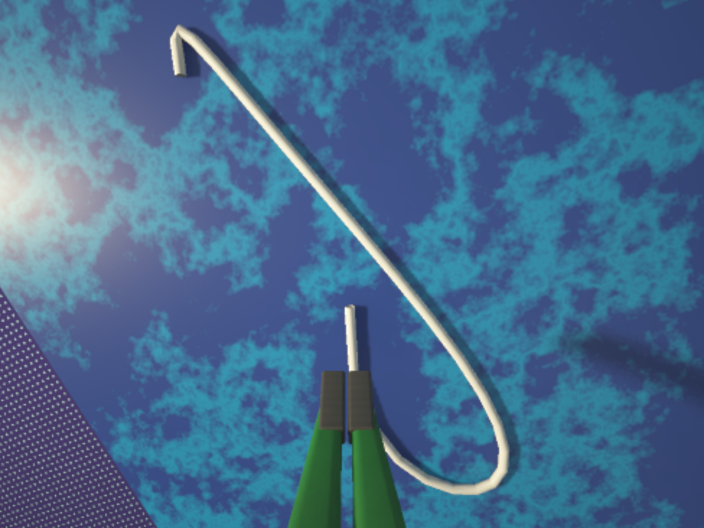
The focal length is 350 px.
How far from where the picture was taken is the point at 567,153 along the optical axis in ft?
0.576

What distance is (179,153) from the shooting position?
0.186 meters

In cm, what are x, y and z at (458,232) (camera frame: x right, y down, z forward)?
(5.4, -1.6, 18.5)

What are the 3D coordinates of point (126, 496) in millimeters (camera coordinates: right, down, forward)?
(-850, 876, 1272)

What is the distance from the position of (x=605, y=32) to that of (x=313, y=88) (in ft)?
0.438

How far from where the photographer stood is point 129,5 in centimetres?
17.4

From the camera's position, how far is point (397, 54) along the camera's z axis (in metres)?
0.172

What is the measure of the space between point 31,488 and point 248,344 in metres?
1.801

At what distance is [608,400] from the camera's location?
0.645ft

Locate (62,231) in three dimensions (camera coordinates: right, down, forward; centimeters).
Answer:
(-16.6, -1.8, 19.7)

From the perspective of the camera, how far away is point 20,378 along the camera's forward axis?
3.959ft

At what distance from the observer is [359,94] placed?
17.6 centimetres

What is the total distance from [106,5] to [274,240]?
141 millimetres

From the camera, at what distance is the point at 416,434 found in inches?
8.16

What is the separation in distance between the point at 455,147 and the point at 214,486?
0.250 m

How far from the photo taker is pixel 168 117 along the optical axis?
0.183 meters
